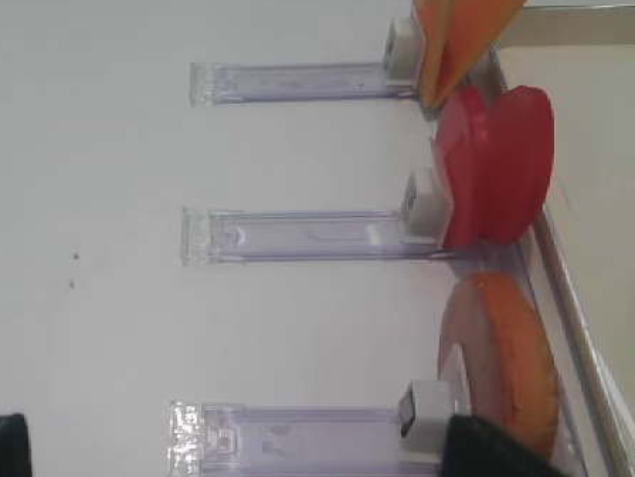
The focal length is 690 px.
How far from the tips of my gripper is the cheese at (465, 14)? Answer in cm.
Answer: ~38 centimetres.
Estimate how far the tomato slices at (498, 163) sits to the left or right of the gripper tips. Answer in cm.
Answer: Right: 13 centimetres.
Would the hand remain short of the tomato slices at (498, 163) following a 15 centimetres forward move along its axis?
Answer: Yes.
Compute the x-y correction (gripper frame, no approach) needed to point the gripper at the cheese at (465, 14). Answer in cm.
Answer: Right: 14 centimetres / up: 6 centimetres.
